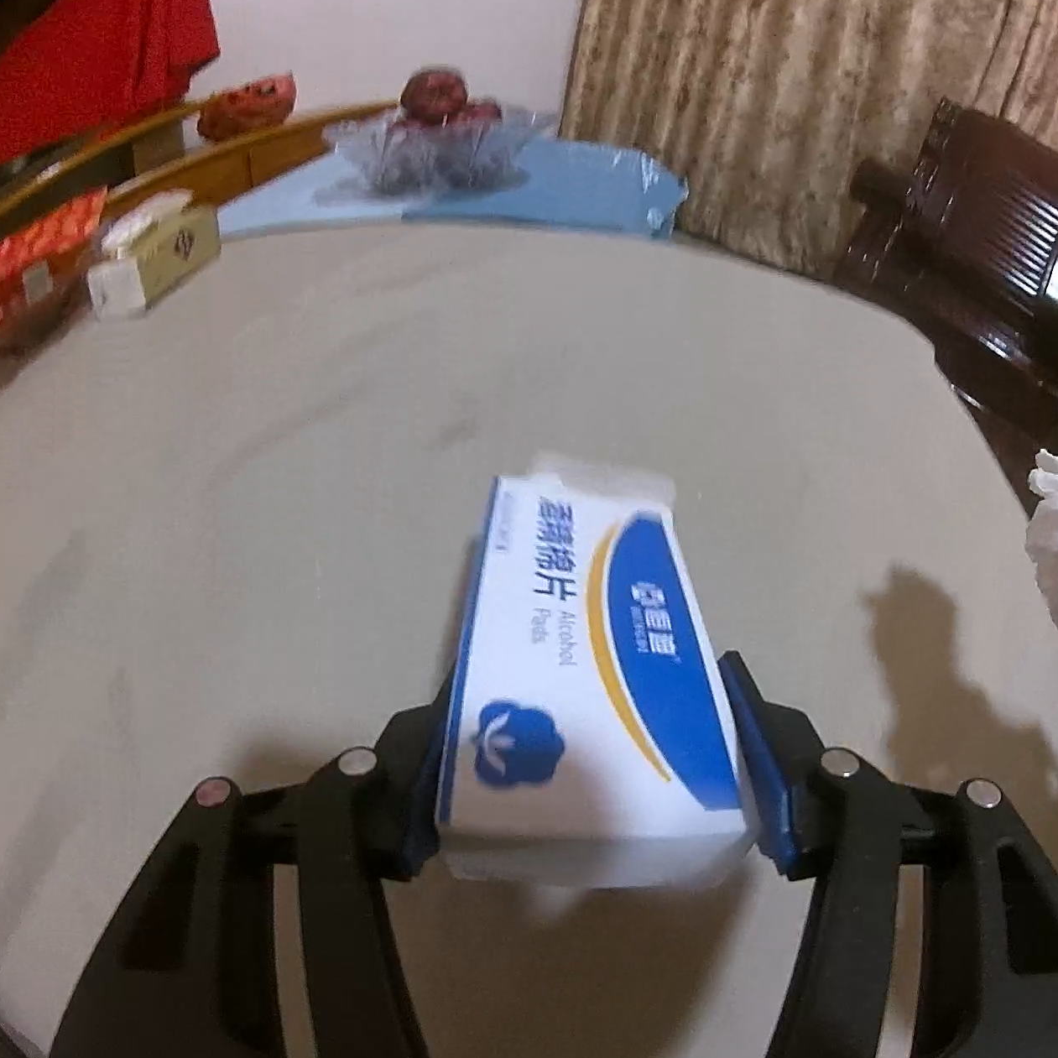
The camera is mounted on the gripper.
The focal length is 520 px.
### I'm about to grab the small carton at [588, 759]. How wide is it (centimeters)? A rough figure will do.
about 5 centimeters

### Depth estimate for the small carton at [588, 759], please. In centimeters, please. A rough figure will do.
about 8 centimeters

